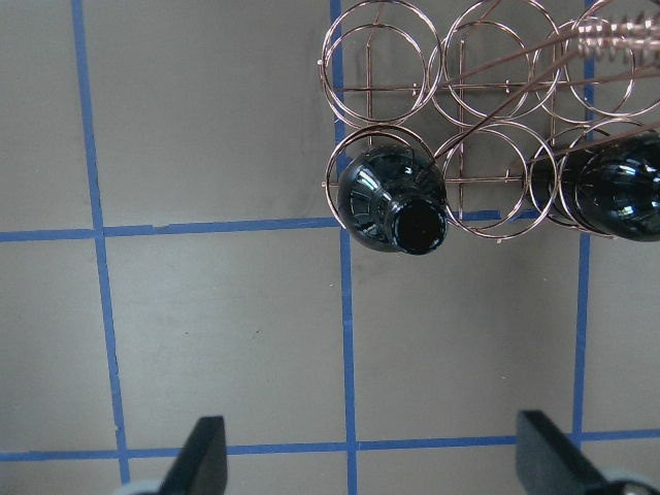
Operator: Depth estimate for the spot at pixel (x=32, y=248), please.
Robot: Roughly 476 mm
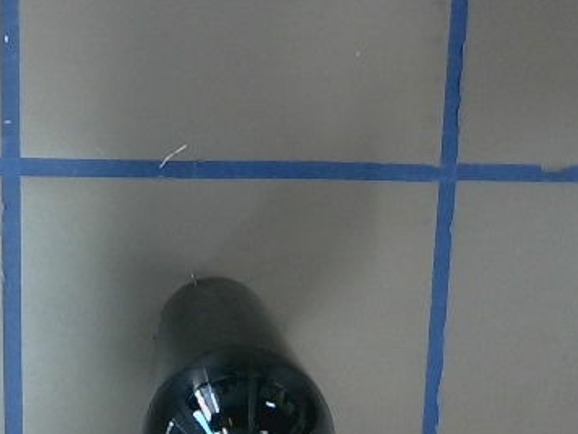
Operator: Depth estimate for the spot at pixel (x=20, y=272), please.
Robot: Roughly 399 mm
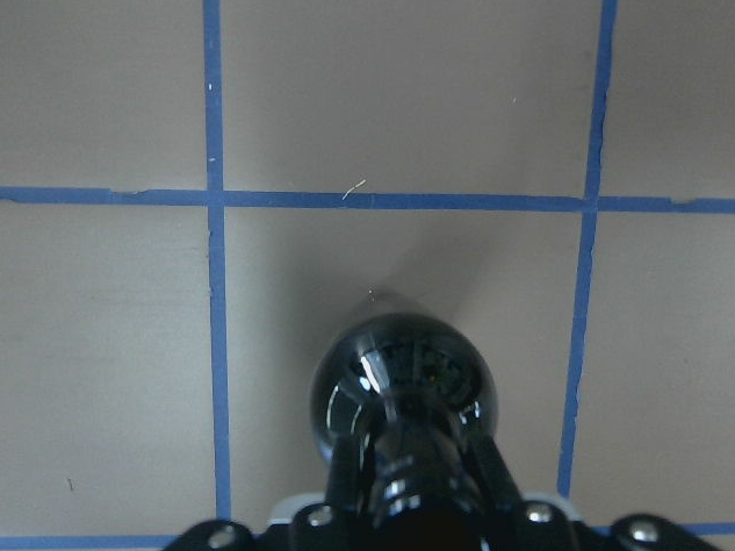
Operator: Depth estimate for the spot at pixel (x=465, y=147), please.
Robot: Roughly 339 mm
